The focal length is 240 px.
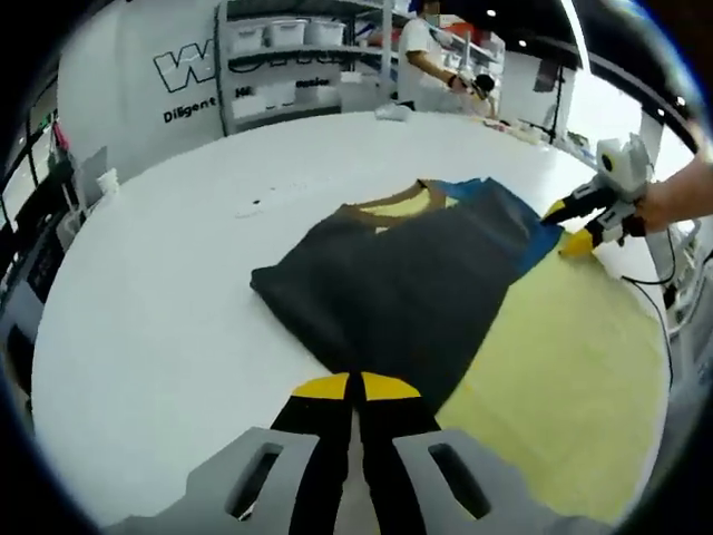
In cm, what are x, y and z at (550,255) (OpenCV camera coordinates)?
(22.0, -1.3, 20.9)

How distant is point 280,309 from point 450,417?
12.5cm

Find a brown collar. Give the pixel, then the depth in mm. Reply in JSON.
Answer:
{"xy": [384, 204], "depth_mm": 252}

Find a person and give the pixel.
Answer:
[423,39]

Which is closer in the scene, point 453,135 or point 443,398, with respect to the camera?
point 443,398

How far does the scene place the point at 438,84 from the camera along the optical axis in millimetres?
1079

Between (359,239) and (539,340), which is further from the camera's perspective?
(359,239)

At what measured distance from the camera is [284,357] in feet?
0.43

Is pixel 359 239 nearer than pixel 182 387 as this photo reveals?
No

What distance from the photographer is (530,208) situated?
0.879ft

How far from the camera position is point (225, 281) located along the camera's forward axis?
0.17 metres

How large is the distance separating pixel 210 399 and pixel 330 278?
0.392 feet

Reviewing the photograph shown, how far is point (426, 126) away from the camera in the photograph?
0.67 meters

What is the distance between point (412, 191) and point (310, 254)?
6.42 inches

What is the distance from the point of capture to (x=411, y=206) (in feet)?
0.83

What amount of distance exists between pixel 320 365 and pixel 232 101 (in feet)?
6.31

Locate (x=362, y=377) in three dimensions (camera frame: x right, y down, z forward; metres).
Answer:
(0.001, 0.052, 0.103)

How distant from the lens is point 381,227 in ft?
0.72

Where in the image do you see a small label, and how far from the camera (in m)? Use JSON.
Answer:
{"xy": [254, 204], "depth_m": 0.261}

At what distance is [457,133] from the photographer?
652 millimetres

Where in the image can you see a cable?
(661,310)
